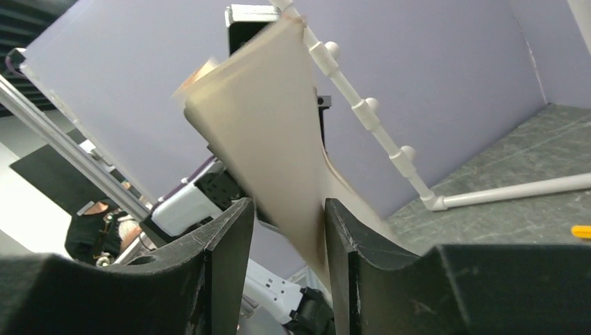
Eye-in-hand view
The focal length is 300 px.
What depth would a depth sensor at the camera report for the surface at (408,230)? 751 millimeters
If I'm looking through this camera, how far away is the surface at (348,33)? 705 millimeters
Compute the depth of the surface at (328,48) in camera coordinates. 614 millimeters
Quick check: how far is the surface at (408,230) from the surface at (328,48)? 471 millimeters
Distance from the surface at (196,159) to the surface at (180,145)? 56 millimeters
